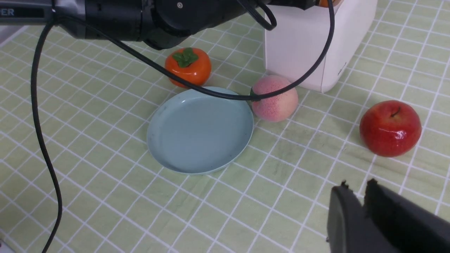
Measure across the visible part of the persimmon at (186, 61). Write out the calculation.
Actual size ≈ 8.2 cm
Edge pixels: (171, 53), (210, 73)
Size in the image = √((210 - 171)² + (73 - 53)²) = 44 px
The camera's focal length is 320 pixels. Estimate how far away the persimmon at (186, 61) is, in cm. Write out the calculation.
Depth = focal length × actual size / size in the image = 320 × 8.2 / 44 = 59.6 cm
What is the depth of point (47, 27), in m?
0.298
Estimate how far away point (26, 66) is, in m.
0.779
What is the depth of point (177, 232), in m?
0.461
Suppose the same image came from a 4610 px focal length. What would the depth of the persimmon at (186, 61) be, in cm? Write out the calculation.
Depth = focal length × actual size / size in the image = 4610 × 8.2 / 44 = 859.1 cm
